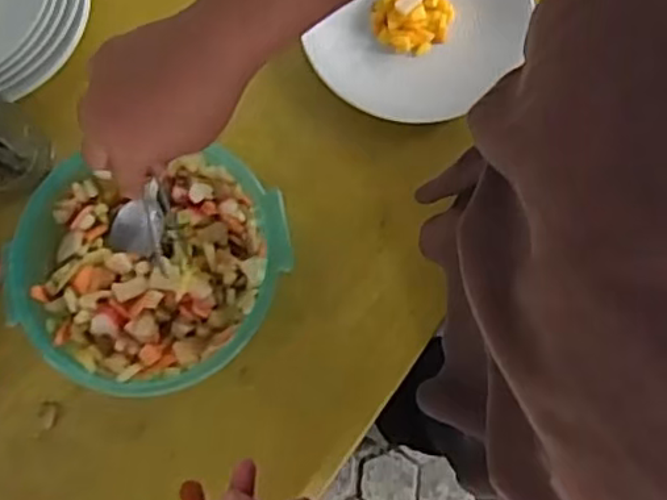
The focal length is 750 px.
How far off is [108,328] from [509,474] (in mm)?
341

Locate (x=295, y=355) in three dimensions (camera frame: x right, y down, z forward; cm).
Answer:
(-2.8, 7.9, 61.9)

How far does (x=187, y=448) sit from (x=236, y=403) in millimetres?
48

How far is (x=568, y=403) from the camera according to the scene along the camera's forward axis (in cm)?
25.1

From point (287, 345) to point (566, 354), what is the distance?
388 millimetres

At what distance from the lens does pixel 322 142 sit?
24.93 inches

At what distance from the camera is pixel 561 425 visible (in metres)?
0.257

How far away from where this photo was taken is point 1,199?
62.5 cm

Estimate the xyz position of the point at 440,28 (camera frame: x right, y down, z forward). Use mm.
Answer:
(95, -198, 639)

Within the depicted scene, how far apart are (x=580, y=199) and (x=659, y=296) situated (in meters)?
0.041

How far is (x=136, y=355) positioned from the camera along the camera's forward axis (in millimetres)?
567

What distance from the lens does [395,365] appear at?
2.025 feet

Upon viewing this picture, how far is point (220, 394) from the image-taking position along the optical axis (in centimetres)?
62.0

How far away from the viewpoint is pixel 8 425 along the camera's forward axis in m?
0.624

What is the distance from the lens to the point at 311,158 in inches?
24.86

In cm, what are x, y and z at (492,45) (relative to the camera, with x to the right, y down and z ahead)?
(13.5, -17.4, 60.9)
